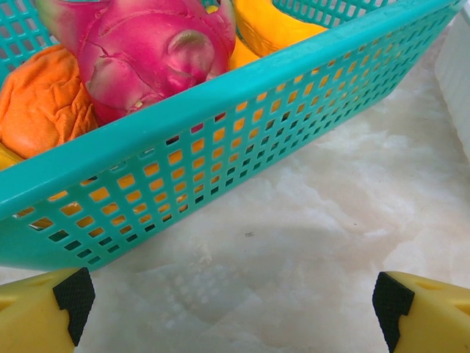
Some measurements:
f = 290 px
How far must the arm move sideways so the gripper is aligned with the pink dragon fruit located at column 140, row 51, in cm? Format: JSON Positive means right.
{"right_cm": -4.8}
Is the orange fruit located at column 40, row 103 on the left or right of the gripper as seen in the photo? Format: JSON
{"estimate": "left"}
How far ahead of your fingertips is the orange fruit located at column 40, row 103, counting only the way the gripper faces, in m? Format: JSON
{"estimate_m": 0.101}
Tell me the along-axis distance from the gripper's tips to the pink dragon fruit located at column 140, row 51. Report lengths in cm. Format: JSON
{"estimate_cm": 9.4}
